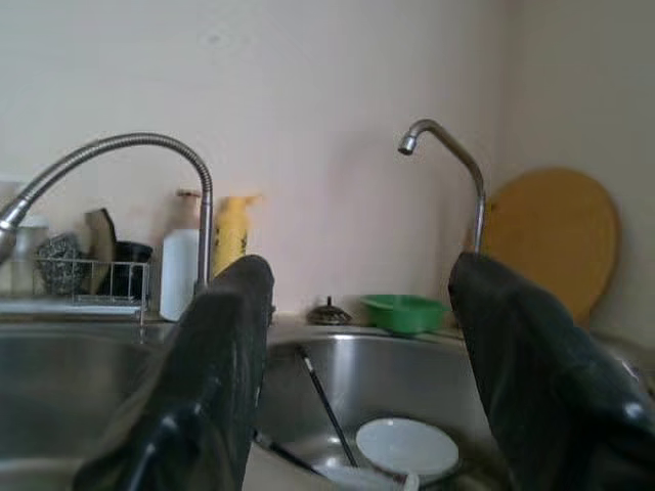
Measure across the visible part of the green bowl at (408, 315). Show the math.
Actual size ≈ 12.3 cm
Opposite edges: (367, 315), (444, 315)
Size in the image = 444 - 367 = 77 px
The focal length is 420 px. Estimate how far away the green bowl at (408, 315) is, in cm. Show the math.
Depth = focal length × actual size / size in the image = 420 × 12.3 / 77 = 67.1 cm
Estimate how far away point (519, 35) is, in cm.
84.2
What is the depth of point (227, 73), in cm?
66.6
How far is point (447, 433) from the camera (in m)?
0.578
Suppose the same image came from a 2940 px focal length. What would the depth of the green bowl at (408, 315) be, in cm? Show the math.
Depth = focal length × actual size / size in the image = 2940 × 12.3 / 77 = 469.6 cm
